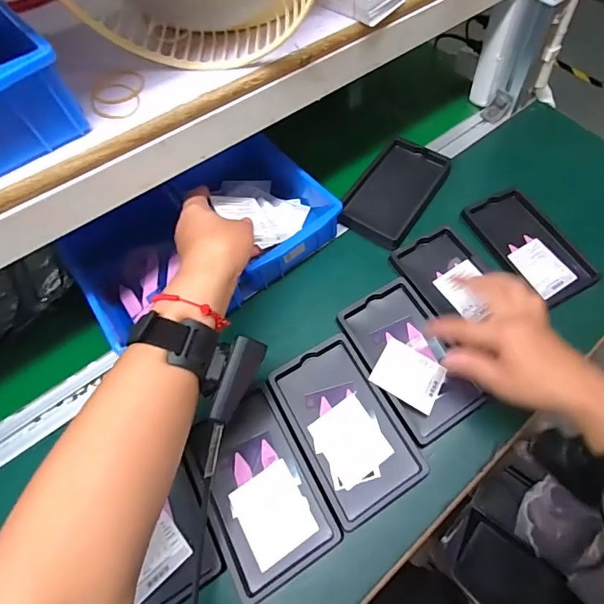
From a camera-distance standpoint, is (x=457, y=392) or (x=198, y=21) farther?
(x=457, y=392)

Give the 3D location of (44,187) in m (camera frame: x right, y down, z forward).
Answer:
(-0.177, -0.082, 0.307)

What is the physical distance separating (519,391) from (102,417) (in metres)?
0.310

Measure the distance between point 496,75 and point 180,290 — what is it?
0.540 metres

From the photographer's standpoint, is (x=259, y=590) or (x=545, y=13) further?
(x=545, y=13)

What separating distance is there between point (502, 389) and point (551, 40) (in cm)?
48.4

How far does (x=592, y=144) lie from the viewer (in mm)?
582

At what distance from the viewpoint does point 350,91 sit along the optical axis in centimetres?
86.2

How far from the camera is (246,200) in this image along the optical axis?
0.468 meters

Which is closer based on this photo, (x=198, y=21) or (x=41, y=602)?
(x=41, y=602)

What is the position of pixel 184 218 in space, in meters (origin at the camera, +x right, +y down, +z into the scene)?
(-0.102, -0.076, 0.379)

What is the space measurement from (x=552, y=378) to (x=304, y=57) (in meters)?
0.341

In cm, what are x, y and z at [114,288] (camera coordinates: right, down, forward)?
(-20.8, -1.9, 49.9)

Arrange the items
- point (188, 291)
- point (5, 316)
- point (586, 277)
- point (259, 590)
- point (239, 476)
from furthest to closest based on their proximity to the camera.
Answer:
1. point (5, 316)
2. point (586, 277)
3. point (239, 476)
4. point (259, 590)
5. point (188, 291)

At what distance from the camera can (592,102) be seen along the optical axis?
5.353 feet

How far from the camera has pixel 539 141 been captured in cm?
62.7

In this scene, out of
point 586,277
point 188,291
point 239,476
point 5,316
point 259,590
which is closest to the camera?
point 188,291

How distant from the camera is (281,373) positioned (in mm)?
441

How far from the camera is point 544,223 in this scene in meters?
0.491

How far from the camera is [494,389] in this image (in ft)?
1.154

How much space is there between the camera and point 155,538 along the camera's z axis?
0.395m

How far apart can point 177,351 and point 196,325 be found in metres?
0.024

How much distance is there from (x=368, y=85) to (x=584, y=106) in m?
1.458
